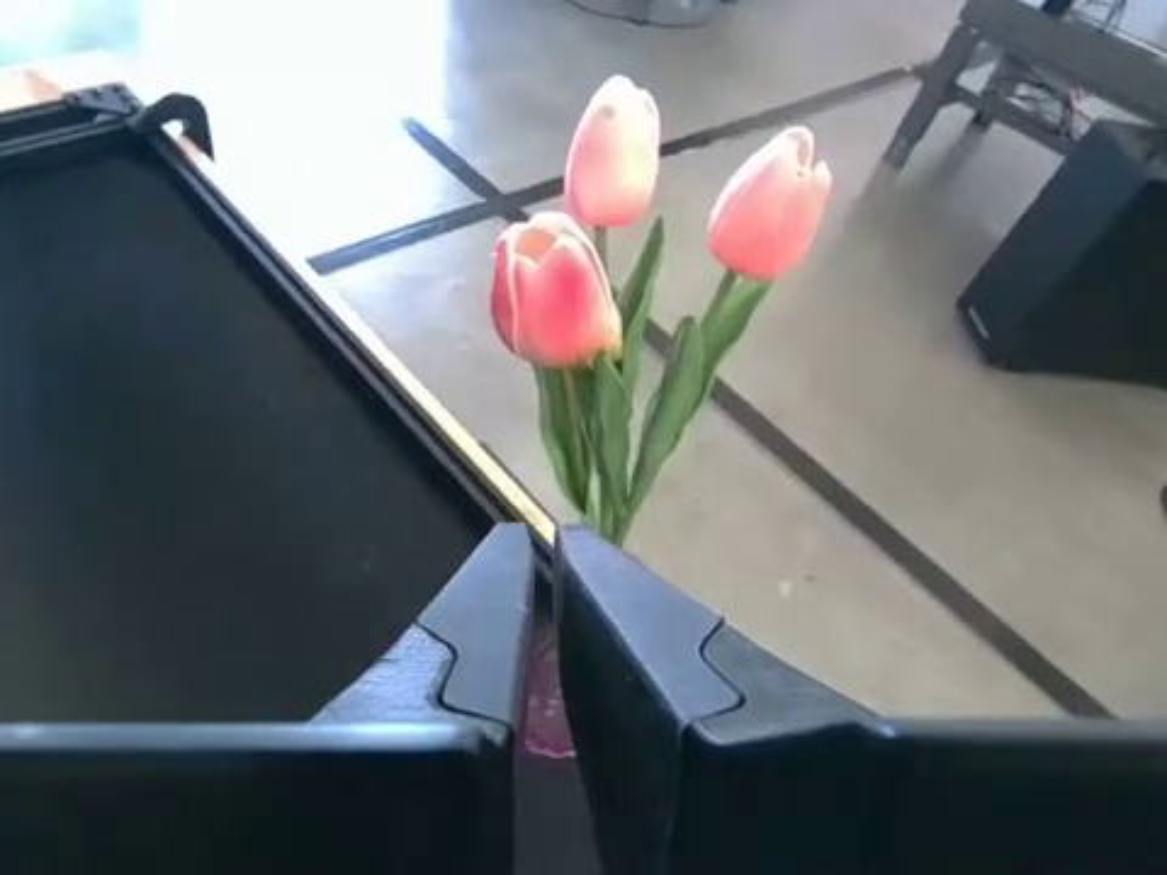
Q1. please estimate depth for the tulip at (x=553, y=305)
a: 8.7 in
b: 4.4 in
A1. a

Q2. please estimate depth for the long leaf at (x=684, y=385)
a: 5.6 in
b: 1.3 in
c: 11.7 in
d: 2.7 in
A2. c

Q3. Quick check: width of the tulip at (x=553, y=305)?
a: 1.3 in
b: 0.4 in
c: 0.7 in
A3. a

